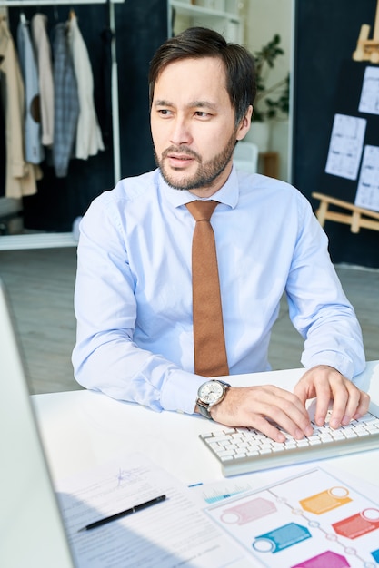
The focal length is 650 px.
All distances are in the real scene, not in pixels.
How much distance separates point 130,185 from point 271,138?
578 centimetres

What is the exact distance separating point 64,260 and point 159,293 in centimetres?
382

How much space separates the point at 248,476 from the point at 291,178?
4.39 meters

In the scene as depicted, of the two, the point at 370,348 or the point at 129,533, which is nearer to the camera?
the point at 129,533

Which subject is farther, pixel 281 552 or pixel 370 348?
pixel 370 348

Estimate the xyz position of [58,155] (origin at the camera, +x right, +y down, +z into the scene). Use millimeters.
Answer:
(-970, -954, 4828)

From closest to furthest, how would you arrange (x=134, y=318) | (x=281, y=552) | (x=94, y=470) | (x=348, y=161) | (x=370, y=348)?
(x=281, y=552), (x=94, y=470), (x=134, y=318), (x=370, y=348), (x=348, y=161)

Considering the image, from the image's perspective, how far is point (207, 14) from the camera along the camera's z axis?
586 centimetres

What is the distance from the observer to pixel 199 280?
1.37m

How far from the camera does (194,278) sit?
1.37 metres

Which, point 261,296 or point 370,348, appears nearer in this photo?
point 261,296

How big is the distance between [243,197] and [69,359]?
1953mm

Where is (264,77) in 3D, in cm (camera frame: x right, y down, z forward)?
(79, -217, 683)

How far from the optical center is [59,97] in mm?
4715

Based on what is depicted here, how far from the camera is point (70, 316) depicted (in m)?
3.84

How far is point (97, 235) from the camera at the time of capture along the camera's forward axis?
1357 millimetres

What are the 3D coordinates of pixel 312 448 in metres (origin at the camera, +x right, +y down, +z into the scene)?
(0.17, 0.23, 0.90)

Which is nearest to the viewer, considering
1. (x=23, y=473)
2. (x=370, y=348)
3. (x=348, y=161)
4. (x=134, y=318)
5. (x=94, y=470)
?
(x=23, y=473)

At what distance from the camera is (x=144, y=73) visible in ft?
16.6

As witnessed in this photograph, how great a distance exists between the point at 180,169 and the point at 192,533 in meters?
0.83

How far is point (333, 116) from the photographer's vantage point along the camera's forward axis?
187 inches

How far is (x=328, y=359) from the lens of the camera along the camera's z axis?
1200 mm

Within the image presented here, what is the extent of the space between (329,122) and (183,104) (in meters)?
3.72
